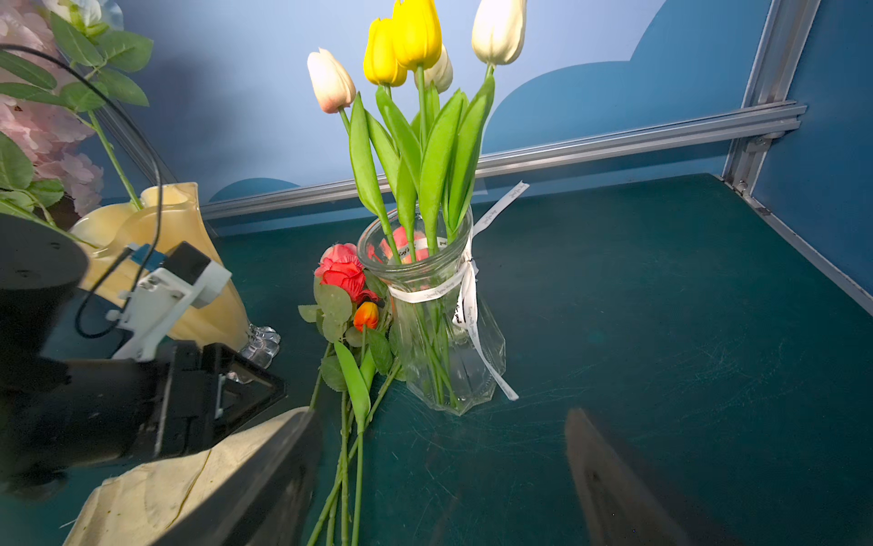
Suppose the gripper grabbed at its current spot and missed the white tulip at (507, 19); from the camera's view, was the white tulip at (507, 19) to the left or right of the miss?
Answer:
right
If the photo is cropped starting at the upper edge, would the white ribbon at (465, 317) be removed before the white tulip at (507, 19)?
Answer:
no
